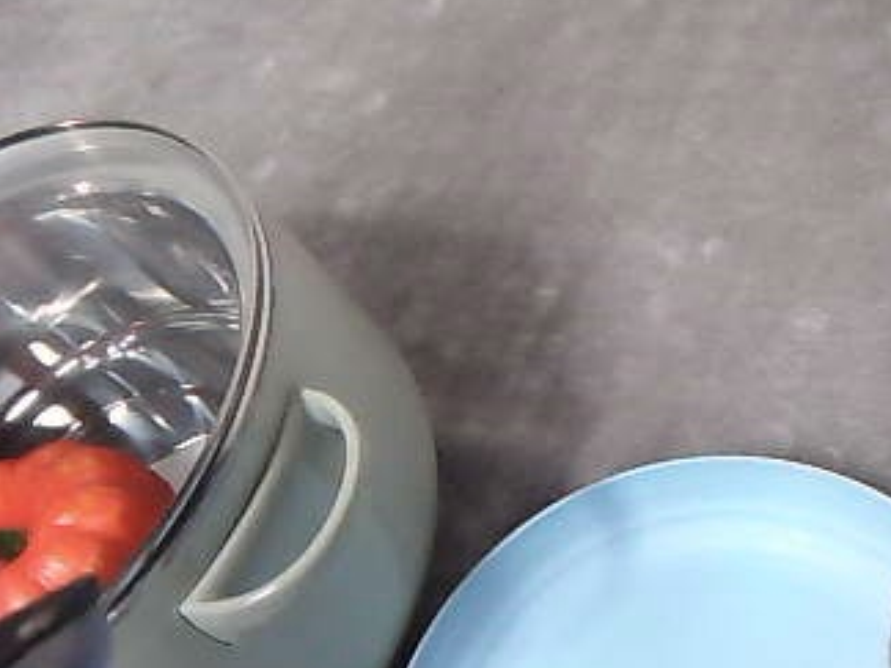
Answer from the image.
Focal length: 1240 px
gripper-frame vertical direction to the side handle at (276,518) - Down.
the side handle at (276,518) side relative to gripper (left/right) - Left.
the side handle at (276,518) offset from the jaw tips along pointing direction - 0.193 meters.
